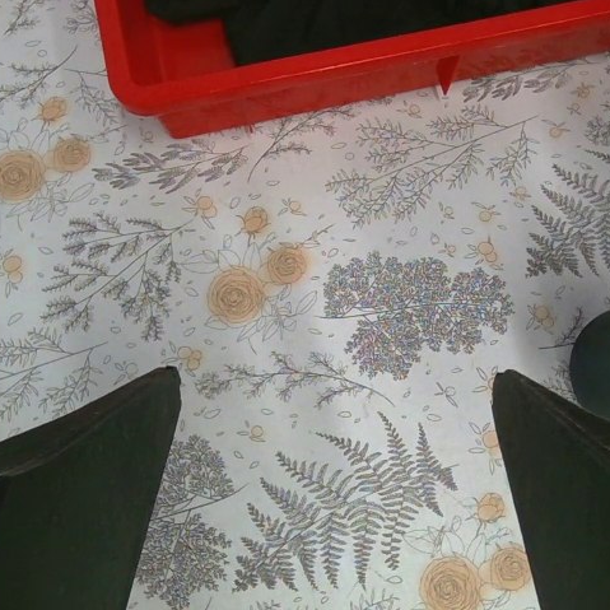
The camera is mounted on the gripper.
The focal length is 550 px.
Measured sideways from the fingers, the position of the red tray at (512, 42) is 108 mm right.
To be level with the red tray at (512, 42), the gripper must still advance 271 mm.
